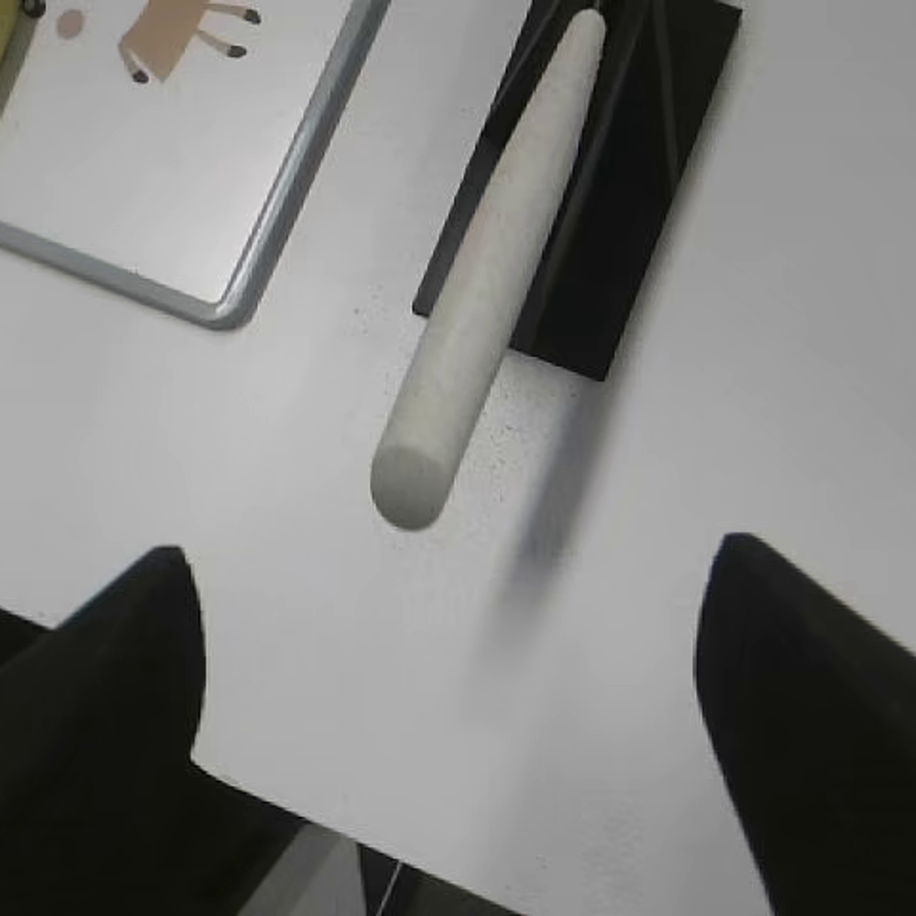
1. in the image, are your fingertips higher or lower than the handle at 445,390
In the image, the fingertips appear lower than the handle at 445,390.
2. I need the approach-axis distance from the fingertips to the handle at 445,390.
Roughly 0.086 metres ahead of the tips.
